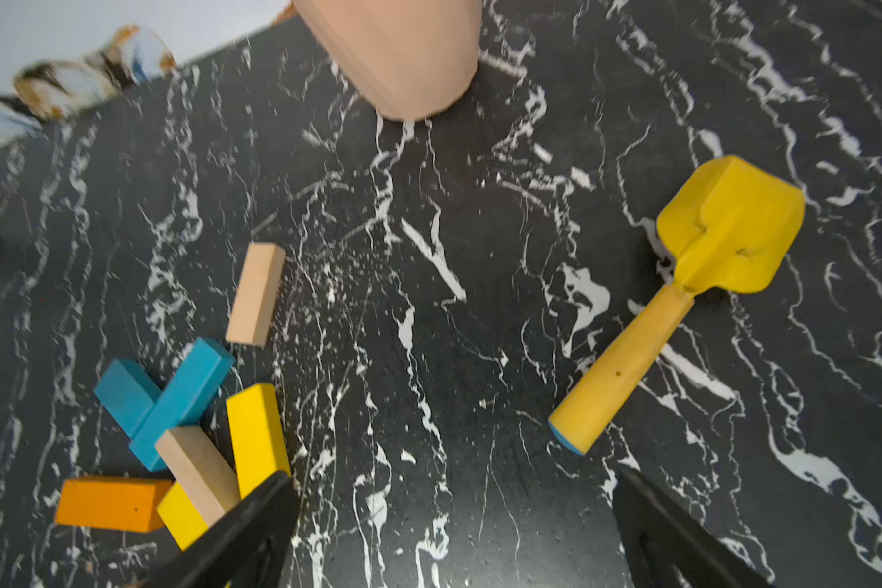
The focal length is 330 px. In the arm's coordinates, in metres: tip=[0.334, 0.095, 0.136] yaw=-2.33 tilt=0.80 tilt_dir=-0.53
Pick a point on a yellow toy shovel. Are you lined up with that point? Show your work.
Yellow toy shovel: at (730, 221)
Going straight down, the gripper lands at: (502, 445)
Gap right in the image ≈ 0.135 m
Gap up in the image ≈ 0.117 m
Image right, in the arm's axes = (cos(yaw), sin(yaw)) = (cos(-2.33), sin(-2.33)) = (-0.688, -0.725)
Image up, in the arm's axes = (-sin(yaw), cos(yaw)) = (0.725, -0.688)
Move = gap right · image right + gap up · image up = 0.135 · (-0.688, -0.725) + 0.117 · (0.725, -0.688) = (-0.008, -0.178) m
New position = tip + move = (0.334, 0.095) + (-0.008, -0.178) = (0.326, -0.083) m
Length of the move = √((-0.008)² + (-0.178)²) = 0.178 m
Lined up (within 0.02 m)? 0.178 ≥ 0.02, so no
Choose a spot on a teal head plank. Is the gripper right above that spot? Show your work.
Teal head plank: at (188, 395)
Going straight down, the gripper lands at: (502, 445)
Gap right in the image ≈ -0.234 m
Gap up in the image ≈ 0.027 m
Image right, in the arm's axes = (cos(yaw), sin(yaw)) = (cos(-2.33), sin(-2.33)) = (-0.688, -0.725)
Image up, in the arm's axes = (-sin(yaw), cos(yaw)) = (0.725, -0.688)
Move = gap right · image right + gap up · image up = -0.234 · (-0.688, -0.725) + 0.027 · (0.725, -0.688) = (0.181, 0.151) m
New position = tip + move = (0.334, 0.095) + (0.181, 0.151) = (0.515, 0.246) m
Length of the move = √(0.181² + 0.151²) = 0.236 m
Lined up (within 0.02 m)? 0.236 ≥ 0.02, so no
